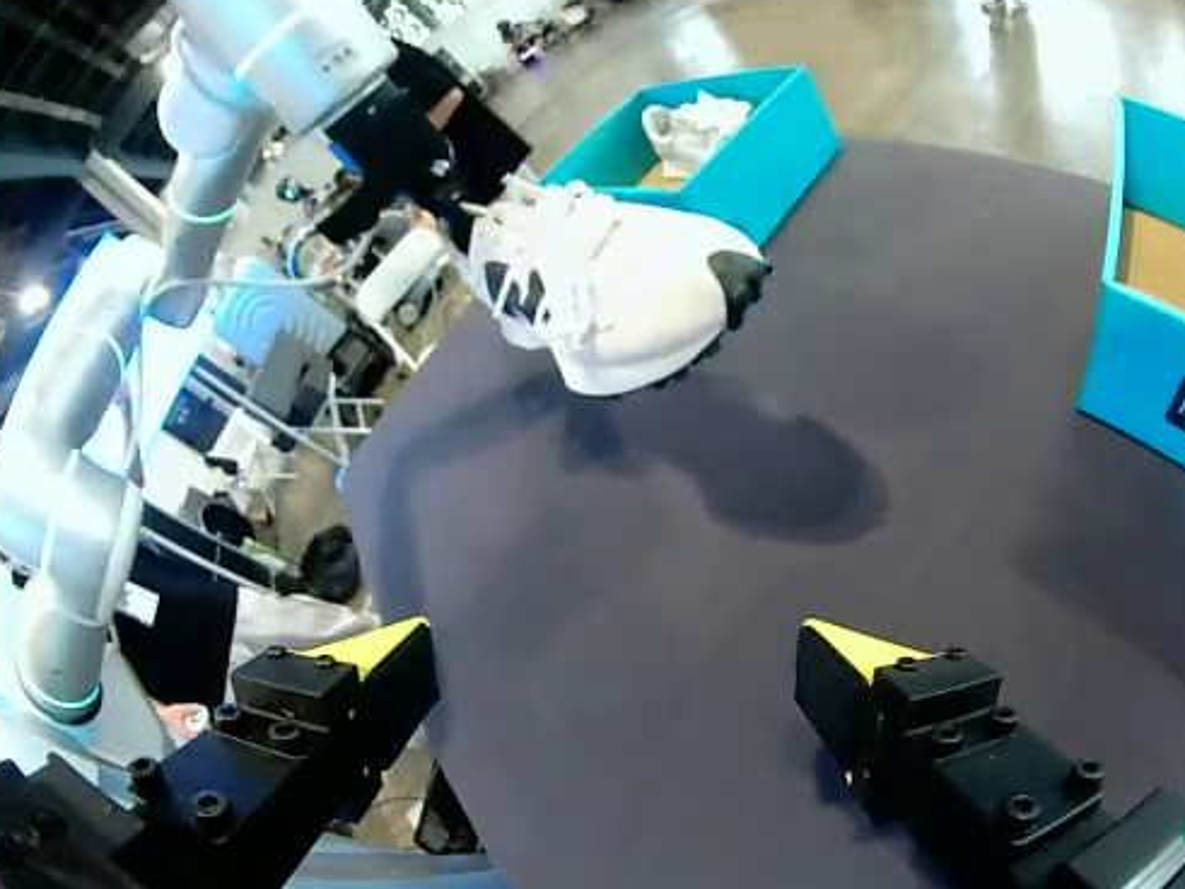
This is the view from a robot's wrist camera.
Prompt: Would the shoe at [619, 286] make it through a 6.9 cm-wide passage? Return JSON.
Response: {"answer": false}

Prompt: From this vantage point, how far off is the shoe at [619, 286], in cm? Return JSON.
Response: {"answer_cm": 24.2}

